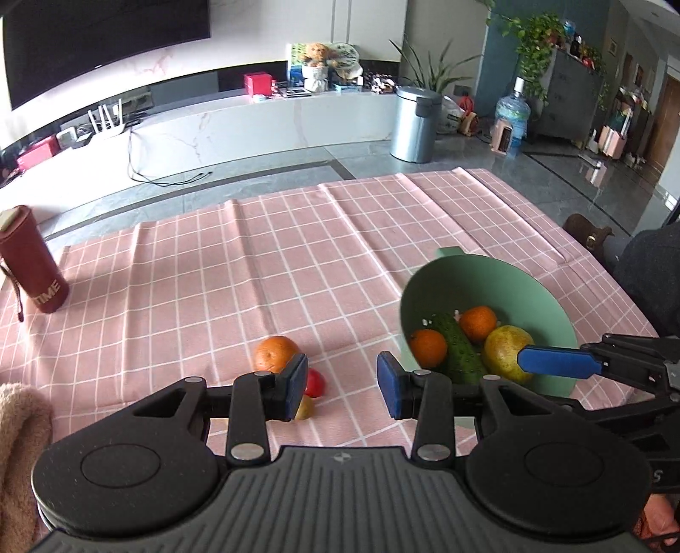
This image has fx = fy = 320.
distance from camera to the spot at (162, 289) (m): 0.4
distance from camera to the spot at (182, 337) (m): 0.3
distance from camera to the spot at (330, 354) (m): 0.3
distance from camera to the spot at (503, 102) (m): 1.9
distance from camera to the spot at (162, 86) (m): 1.3
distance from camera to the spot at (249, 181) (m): 1.4
